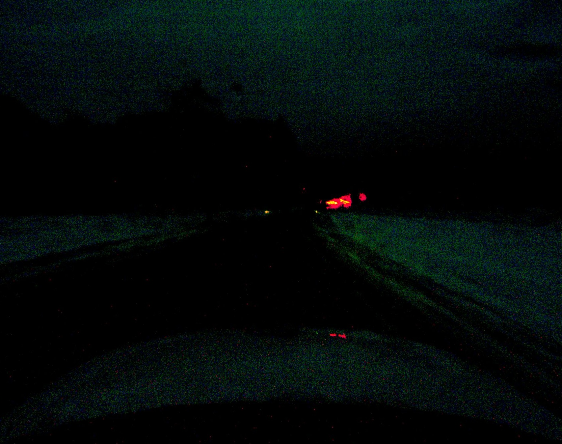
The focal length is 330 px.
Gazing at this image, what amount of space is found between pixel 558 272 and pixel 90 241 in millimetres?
15981

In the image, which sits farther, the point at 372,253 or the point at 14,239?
the point at 14,239

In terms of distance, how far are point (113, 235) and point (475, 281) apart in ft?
50.7

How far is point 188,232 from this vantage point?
20.5 m

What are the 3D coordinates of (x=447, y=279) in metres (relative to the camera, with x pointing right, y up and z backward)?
(3.81, -1.29, -7.80)

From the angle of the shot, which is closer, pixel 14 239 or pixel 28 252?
pixel 28 252

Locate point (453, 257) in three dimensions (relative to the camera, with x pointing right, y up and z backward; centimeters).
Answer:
(609, -121, -1198)

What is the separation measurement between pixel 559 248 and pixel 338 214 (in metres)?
10.5

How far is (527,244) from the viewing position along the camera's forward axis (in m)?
15.8

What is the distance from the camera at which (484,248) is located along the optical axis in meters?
14.3

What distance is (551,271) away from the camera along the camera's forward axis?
9.24 metres

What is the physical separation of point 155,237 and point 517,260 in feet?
49.2

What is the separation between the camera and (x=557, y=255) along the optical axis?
12017 millimetres

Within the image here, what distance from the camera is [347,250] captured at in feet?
34.2

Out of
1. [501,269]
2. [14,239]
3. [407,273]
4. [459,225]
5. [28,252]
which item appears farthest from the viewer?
[459,225]

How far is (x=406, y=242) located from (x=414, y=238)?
205 centimetres

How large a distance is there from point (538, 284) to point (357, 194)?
5757 mm

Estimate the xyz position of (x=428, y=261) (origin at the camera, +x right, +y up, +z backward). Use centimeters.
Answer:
(451, -119, -1037)

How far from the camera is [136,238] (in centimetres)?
1496

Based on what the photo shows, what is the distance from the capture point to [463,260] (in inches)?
446

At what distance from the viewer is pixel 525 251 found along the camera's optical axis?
43.1 feet

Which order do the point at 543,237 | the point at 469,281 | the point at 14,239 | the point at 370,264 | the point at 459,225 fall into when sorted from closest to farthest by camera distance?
the point at 469,281 → the point at 370,264 → the point at 14,239 → the point at 543,237 → the point at 459,225

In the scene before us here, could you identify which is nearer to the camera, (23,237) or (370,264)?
(370,264)
